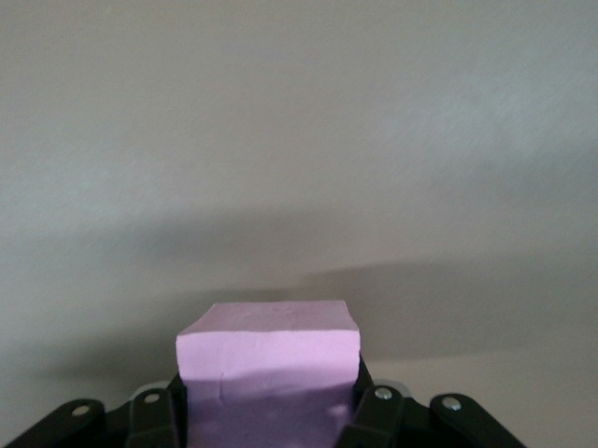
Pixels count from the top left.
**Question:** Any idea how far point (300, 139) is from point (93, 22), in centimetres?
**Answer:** 15.4

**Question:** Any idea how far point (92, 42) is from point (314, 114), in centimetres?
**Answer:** 15.3

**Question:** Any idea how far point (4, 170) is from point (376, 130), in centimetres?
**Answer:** 25.6

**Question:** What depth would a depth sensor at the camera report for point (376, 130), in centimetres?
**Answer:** 22.2

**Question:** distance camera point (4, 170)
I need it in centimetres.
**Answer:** 25.0

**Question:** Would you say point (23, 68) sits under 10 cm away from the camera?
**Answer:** no

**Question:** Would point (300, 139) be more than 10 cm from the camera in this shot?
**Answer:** yes

